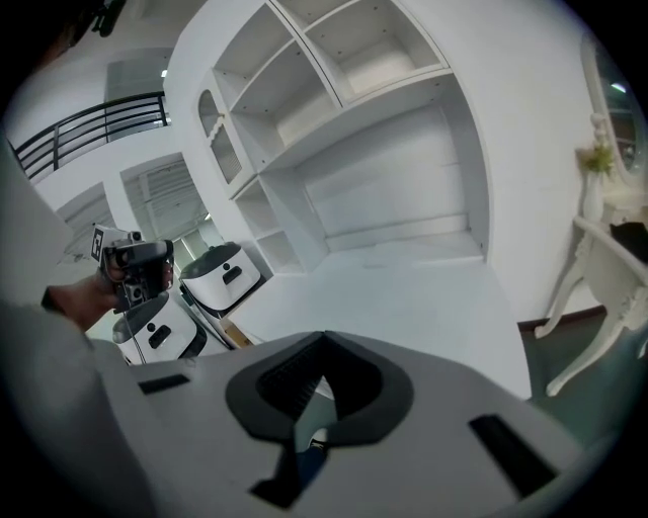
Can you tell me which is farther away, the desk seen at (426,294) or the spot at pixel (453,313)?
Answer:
It's the desk seen at (426,294).
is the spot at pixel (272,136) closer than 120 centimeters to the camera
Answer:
Yes.
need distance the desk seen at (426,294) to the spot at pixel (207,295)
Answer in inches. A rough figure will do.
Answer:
Around 49 inches.
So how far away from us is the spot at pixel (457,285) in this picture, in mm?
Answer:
About 316 millimeters.
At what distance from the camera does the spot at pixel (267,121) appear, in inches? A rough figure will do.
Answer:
Roughly 22 inches from the viewpoint.
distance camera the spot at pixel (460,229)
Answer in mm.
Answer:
The depth is 467 millimeters.
